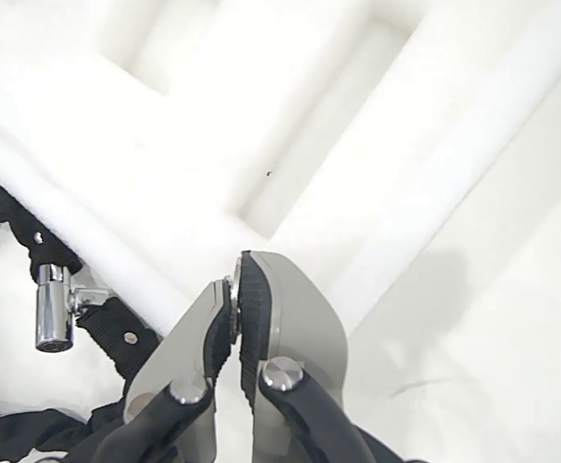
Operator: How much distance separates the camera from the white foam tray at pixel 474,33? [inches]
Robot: 5.5 inches.
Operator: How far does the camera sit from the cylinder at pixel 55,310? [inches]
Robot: 7.6 inches.
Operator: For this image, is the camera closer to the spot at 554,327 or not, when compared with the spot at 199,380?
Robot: No.
